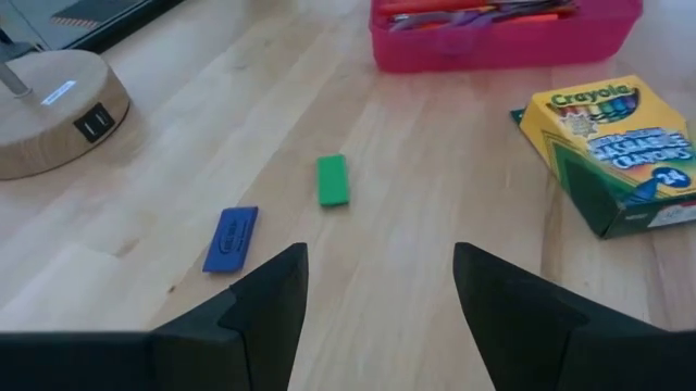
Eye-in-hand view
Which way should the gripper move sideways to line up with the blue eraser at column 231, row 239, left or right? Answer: left
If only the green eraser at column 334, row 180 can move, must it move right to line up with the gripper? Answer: yes
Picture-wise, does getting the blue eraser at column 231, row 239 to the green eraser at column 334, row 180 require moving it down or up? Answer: up
